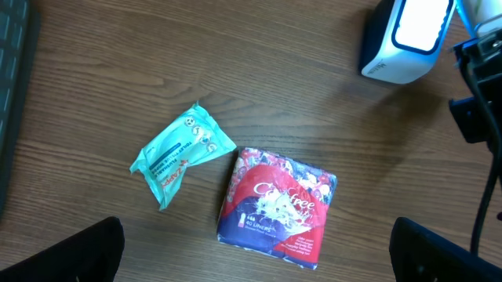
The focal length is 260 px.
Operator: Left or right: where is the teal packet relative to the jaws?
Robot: left
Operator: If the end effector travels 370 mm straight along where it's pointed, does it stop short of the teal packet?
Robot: no
